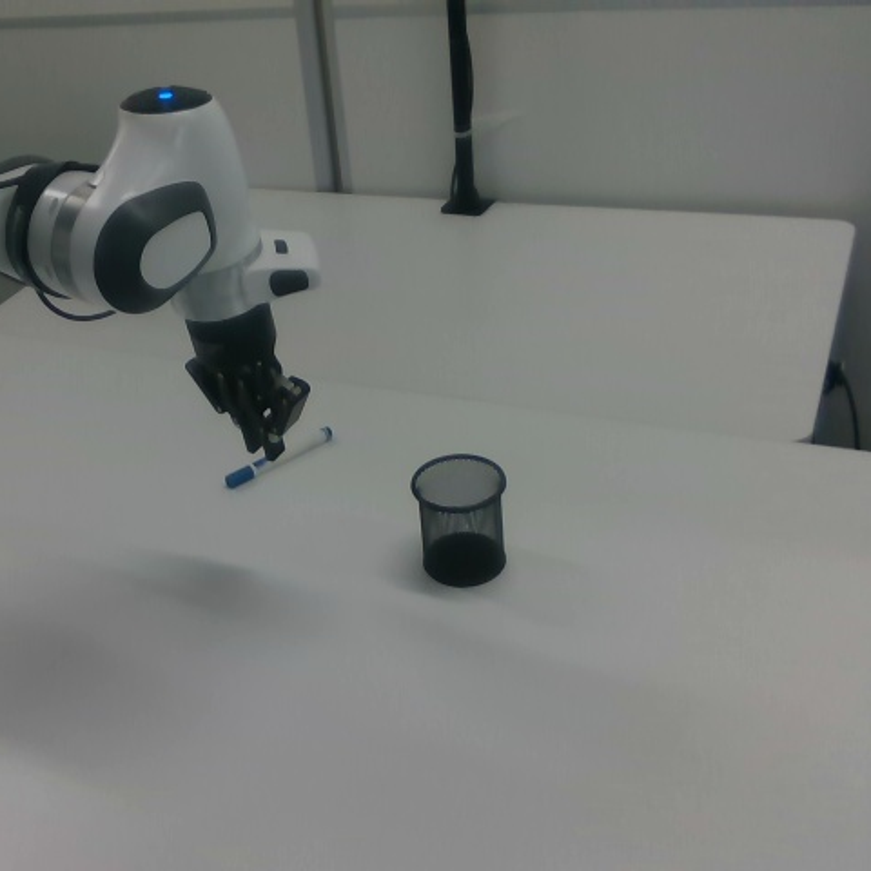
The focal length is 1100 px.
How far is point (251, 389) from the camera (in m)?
0.978
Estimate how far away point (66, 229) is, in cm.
79.0
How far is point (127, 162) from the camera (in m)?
0.796
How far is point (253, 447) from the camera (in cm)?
105.5
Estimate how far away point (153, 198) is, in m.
0.792
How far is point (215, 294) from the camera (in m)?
0.890
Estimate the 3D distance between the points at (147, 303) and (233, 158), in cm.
13.4
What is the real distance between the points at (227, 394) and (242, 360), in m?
0.070
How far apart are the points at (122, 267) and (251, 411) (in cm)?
24.7
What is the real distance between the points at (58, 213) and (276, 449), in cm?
32.6
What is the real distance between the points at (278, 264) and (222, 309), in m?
0.059
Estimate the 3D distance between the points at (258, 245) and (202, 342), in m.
0.098
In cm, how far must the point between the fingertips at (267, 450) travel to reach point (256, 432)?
2.0
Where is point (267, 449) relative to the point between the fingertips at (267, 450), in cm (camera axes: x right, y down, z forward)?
0.1, -0.2, -2.5
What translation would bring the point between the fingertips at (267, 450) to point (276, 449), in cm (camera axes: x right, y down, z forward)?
0.9, -0.2, -2.7
